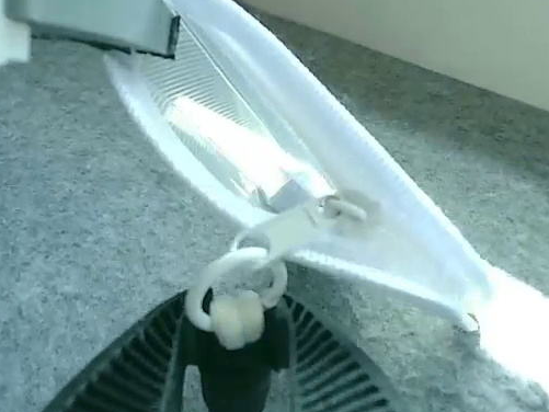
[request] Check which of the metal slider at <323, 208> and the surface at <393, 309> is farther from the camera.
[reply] The surface at <393, 309> is the farther one.
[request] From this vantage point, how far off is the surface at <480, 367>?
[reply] Estimated at 25.1 cm.
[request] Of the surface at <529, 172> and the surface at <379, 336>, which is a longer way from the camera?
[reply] The surface at <529, 172> is further away.
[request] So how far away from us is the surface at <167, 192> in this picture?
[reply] Close to 35.2 cm.
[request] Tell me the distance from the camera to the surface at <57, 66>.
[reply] Looks like 50.3 cm.
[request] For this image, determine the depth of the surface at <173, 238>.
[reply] The camera is 31.8 cm from the surface at <173, 238>.
